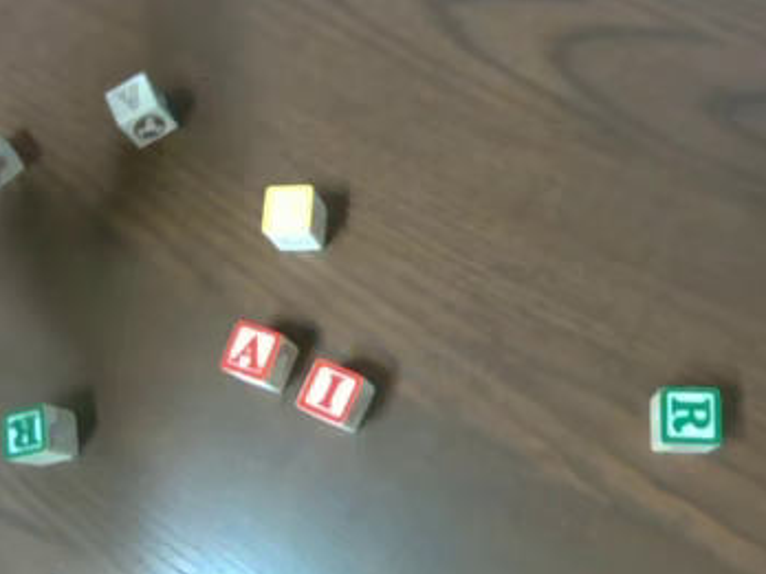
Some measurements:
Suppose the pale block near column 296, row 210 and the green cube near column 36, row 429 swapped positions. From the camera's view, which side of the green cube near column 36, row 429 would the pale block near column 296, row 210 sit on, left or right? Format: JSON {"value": "left"}
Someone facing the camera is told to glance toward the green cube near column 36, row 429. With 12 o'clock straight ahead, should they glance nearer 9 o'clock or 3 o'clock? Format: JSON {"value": "3 o'clock"}
